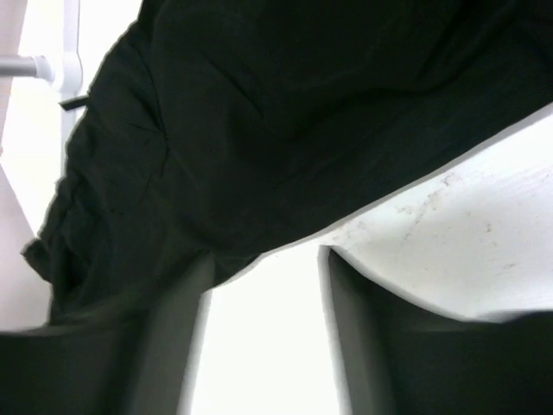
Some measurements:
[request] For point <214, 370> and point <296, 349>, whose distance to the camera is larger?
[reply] I think point <214, 370>.
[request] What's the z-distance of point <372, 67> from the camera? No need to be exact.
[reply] Maybe 150 millimeters.
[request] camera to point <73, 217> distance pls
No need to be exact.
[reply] Approximately 450 millimeters.
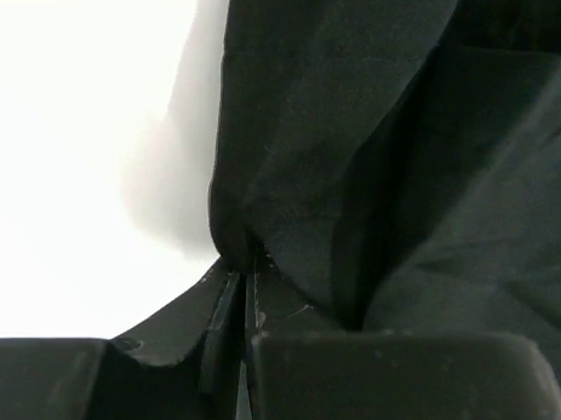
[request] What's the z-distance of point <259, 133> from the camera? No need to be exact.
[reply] Maybe 151 millimeters.
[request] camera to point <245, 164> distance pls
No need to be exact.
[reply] Approximately 152 millimeters.
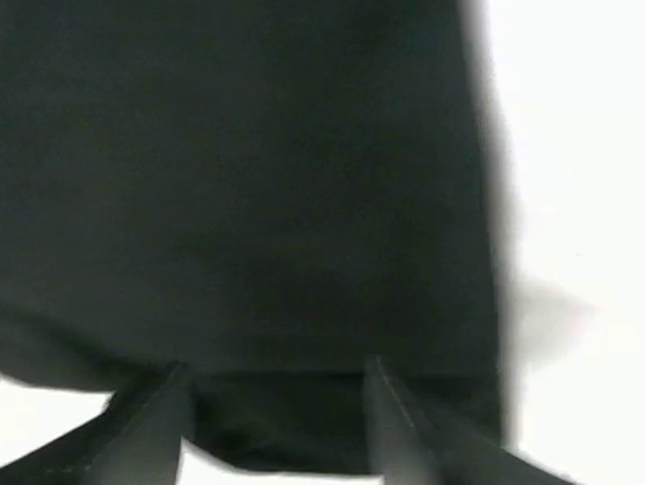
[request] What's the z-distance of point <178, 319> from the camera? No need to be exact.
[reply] Maybe 212 millimeters.
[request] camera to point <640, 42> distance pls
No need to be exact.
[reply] Approximately 149 millimeters.
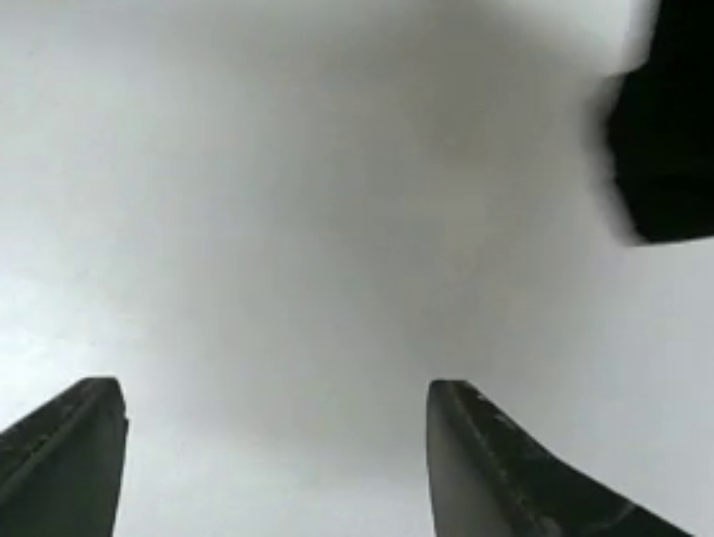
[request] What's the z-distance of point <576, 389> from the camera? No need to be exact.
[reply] Maybe 585 millimeters.
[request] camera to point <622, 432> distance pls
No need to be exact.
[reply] Approximately 602 millimeters.
